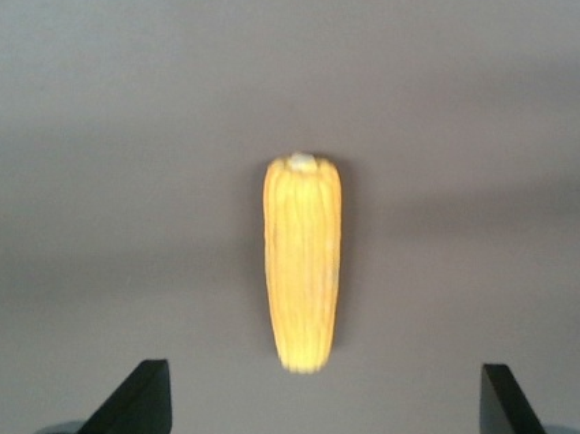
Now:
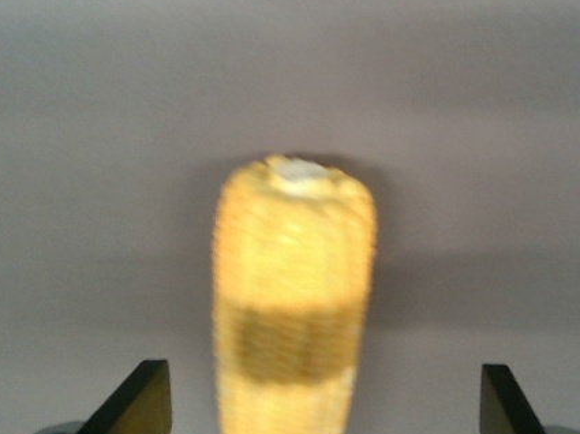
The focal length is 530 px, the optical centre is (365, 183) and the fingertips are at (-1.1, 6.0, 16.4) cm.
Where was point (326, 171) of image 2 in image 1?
[314, 158]
